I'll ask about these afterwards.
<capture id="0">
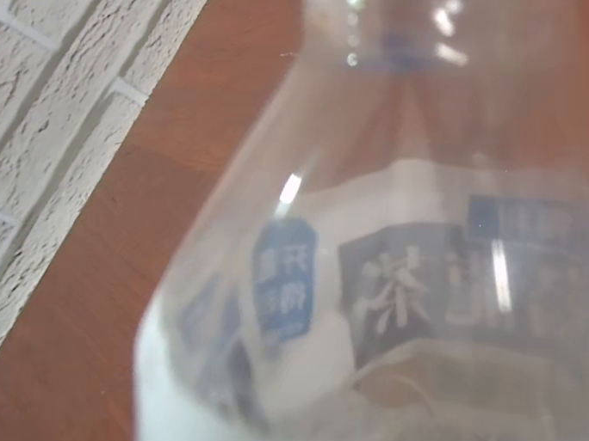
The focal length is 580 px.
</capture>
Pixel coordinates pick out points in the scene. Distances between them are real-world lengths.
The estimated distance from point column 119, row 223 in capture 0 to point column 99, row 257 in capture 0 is 2.8 cm.
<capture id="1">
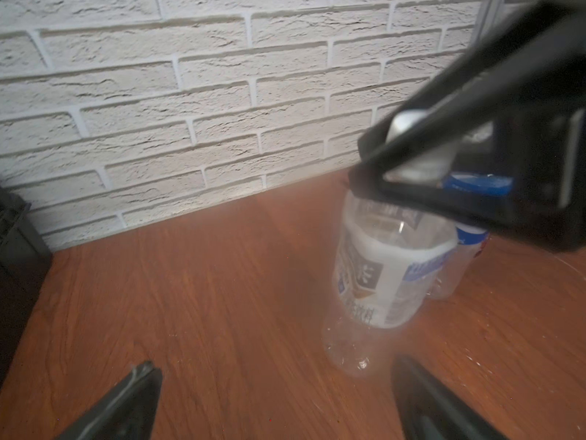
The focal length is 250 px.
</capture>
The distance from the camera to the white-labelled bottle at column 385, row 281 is 15.1 cm.
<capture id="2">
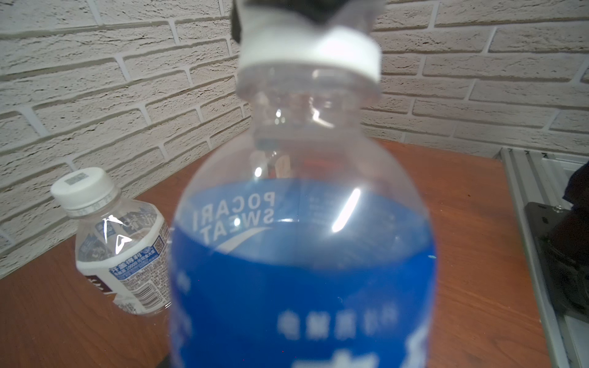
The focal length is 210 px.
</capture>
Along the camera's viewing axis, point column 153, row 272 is 16.9 cm out.
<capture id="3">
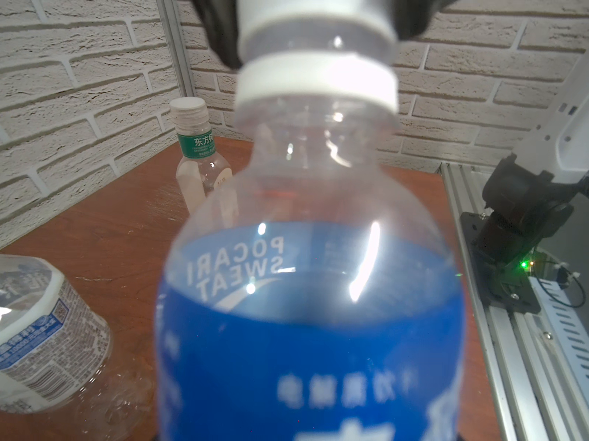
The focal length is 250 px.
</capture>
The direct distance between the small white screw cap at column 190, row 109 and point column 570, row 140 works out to 41.6 cm.
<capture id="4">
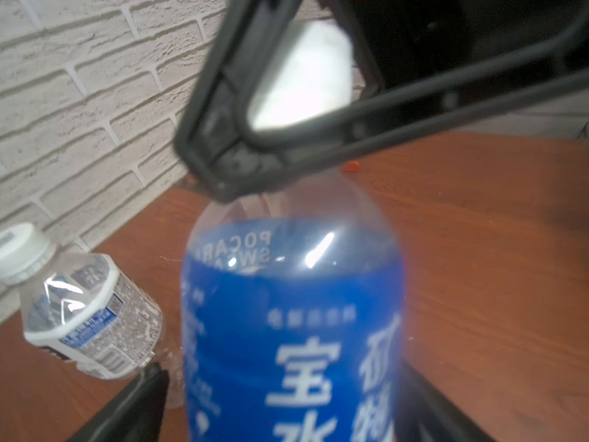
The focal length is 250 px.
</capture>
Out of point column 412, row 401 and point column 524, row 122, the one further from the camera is point column 524, row 122.
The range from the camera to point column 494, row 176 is 41.6 cm.
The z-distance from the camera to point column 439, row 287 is 30.3 cm.
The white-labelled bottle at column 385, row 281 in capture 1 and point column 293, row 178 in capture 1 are 52.2 cm apart.
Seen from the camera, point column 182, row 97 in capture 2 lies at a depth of 56.7 cm.
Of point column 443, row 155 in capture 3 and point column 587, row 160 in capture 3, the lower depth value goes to point column 587, row 160 in capture 3.
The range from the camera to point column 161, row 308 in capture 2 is 18.6 cm.
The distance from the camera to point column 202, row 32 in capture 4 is 60.5 cm.
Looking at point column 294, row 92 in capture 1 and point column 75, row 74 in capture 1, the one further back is point column 294, row 92 in capture 1.
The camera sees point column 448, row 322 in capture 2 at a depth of 25.1 cm.
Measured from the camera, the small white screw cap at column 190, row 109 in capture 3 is 28.9 cm away.
